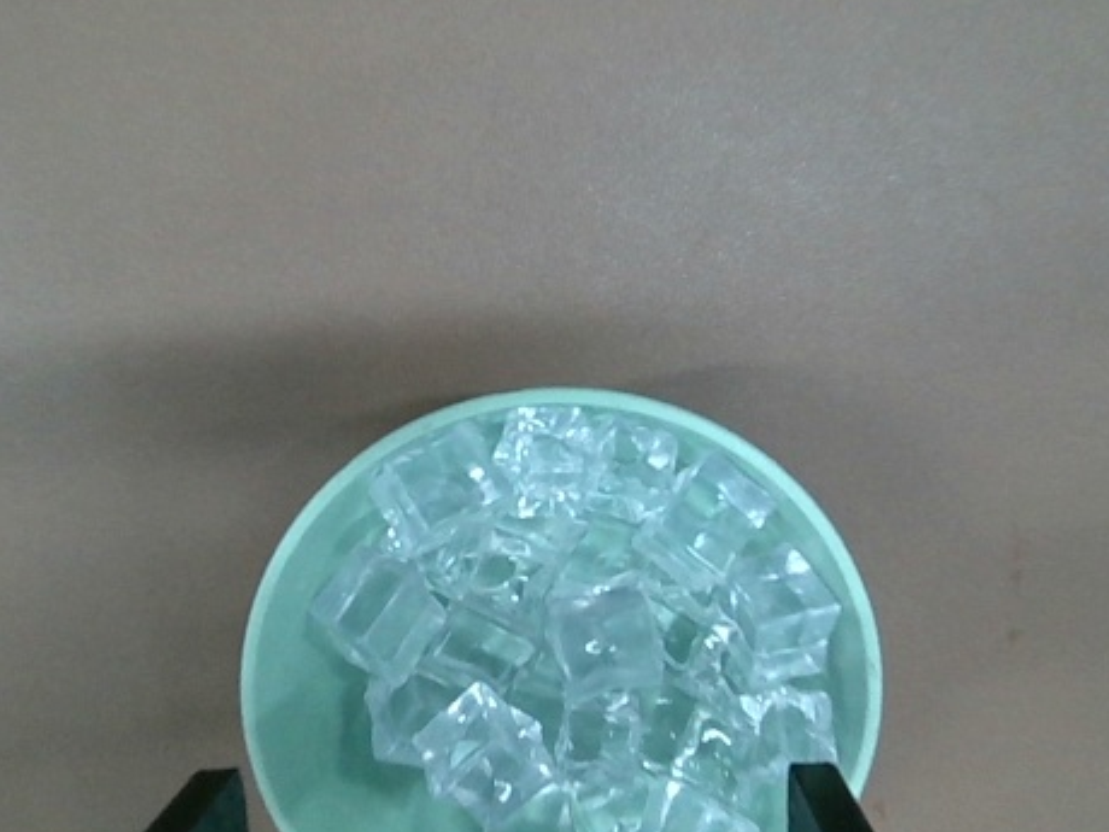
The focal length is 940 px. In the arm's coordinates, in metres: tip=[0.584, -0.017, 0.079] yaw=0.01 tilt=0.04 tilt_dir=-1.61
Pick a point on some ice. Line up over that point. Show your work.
Ice: pixel (589, 647)
Where the gripper would land: (530, 675)
Error right in the picture ≈ 0.013 m
Error up in the picture ≈ 0.007 m
Picture right, in the arm's axes = (cos(yaw), sin(yaw)) = (cos(0.01), sin(0.01)) = (1.000, 0.010)
Picture up, in the arm's axes = (-sin(yaw), cos(yaw)) = (-0.010, 1.000)
Move = error right × picture right + error up × picture up = 0.013 × (1.000, 0.010) + 0.007 × (-0.010, 1.000) = (0.013, 0.007) m
Goal = tip + move = (0.584, -0.017) + (0.013, 0.007) = (0.597, -0.010) m
Distance to move = √(0.013² + 0.007²) = 0.015 m
Already lined up (within 0.02 m)? 0.015 < 0.02, so yes
